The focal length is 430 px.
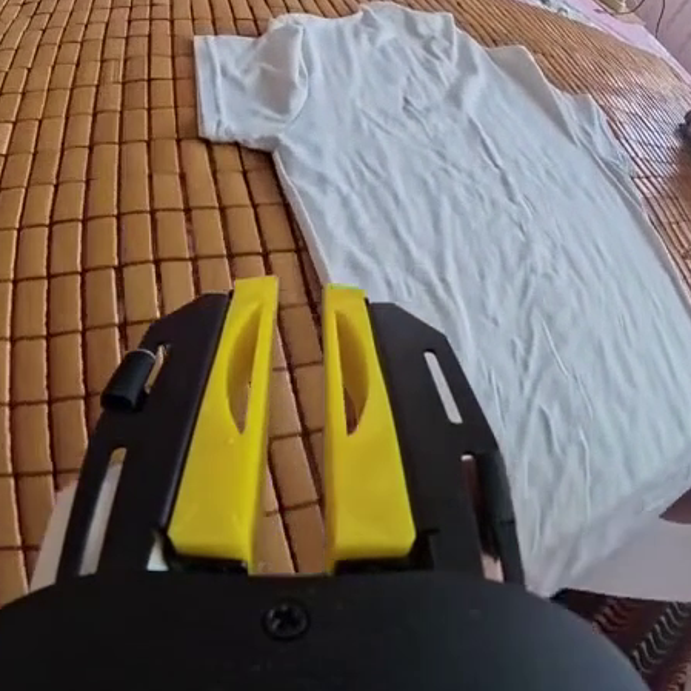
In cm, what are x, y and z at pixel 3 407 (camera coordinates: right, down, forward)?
(-22.4, 4.9, 23.1)

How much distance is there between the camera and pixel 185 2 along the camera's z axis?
1.435ft

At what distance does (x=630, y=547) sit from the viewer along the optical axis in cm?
33.2

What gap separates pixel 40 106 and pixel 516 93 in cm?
64.4

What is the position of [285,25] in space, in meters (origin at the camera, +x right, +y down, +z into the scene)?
(-0.067, -0.386, 0.428)

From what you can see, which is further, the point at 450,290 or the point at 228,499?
the point at 450,290

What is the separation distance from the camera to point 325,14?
51.0cm

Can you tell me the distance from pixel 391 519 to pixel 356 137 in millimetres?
417

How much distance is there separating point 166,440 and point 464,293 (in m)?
0.334

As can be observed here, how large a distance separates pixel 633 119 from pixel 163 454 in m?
1.011

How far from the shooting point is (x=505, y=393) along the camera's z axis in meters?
0.347

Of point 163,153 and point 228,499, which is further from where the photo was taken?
point 163,153

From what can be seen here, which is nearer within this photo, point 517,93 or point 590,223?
point 590,223

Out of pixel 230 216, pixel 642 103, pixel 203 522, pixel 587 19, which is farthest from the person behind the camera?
pixel 587 19

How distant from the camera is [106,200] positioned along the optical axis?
11.91 inches

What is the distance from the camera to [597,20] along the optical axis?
100.6 centimetres

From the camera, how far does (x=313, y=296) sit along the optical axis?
32.5 centimetres

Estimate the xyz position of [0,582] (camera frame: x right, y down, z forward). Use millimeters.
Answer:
(-205, 157, 194)

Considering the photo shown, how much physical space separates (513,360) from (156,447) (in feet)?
1.120

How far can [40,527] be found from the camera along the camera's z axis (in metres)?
0.216

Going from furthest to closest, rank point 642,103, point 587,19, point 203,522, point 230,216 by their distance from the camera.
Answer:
point 587,19 → point 642,103 → point 230,216 → point 203,522

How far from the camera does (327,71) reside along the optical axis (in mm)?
442

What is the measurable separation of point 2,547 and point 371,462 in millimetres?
271
